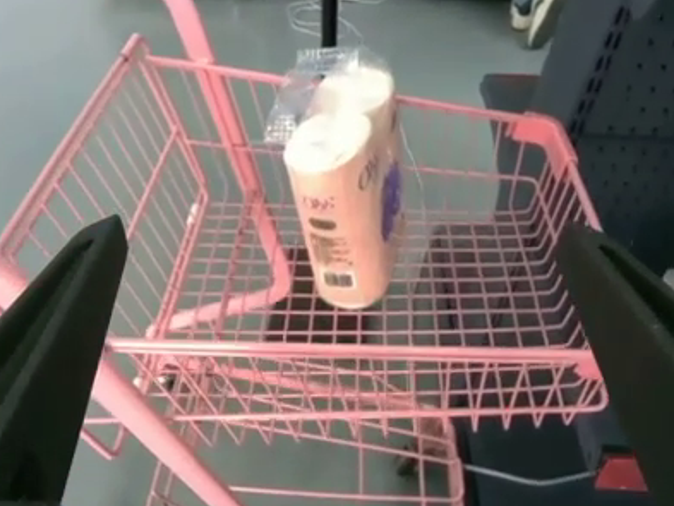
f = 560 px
Of the spot at pixel 625,374 and the spot at pixel 369,266, the lower depth value goes to the spot at pixel 625,374.
The camera sees the spot at pixel 141,11 at a depth of 235.2 centimeters.
In camera coordinates, the spot at pixel 553,78 has a depth of 66.4 centimeters.
The straight-line distance between the spot at pixel 553,78 and the spot at pixel 625,374 is 63.2 centimeters.
